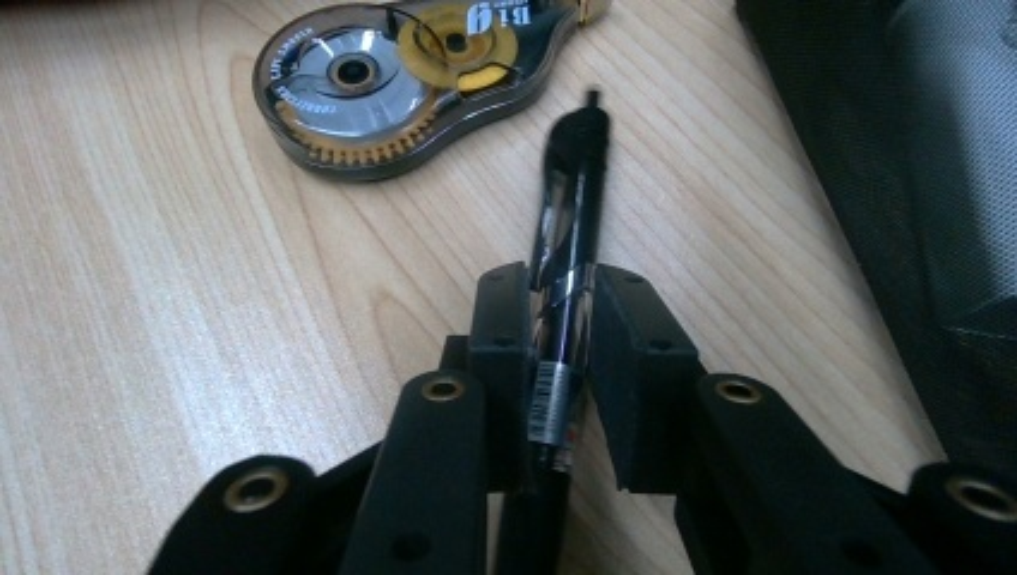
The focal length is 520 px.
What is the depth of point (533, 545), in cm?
7.8
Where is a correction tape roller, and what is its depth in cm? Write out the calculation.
Location: (382, 77)
Endpoints: (255, 89), (540, 89)
Size in the image = 540 - 255 = 285 px
Physical size ≈ 7.1 cm
Distance = focal length × physical size / size in the image = 520 × 7.1 / 285 = 13.0 cm
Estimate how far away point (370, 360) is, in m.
0.111
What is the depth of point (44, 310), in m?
0.114
